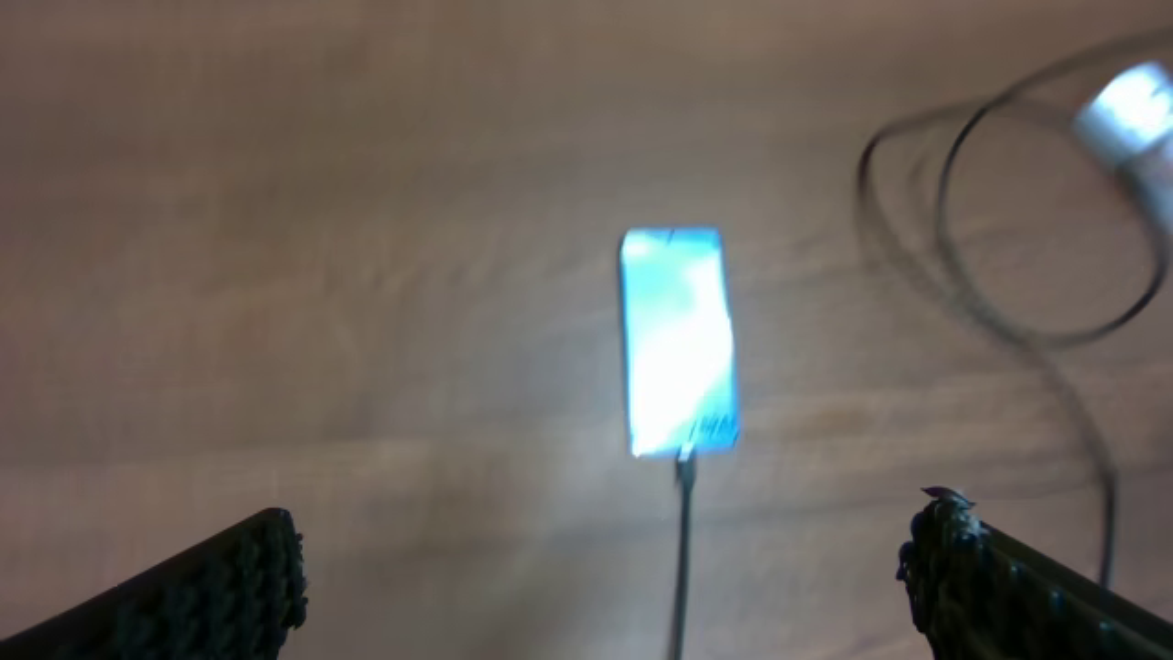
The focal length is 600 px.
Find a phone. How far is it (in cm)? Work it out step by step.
Pixel: (679, 327)
Edges: (670, 228), (686, 451)
Size in the image = √((686 - 670)² + (451 - 228)²) = 224 px
Real size ≈ 16.3 cm
Depth = focal length × real size / size in the image = 600 × 16.3 / 224 = 43.7 cm
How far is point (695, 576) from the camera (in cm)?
39.7
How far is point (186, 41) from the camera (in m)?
0.473
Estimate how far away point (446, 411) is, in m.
0.414
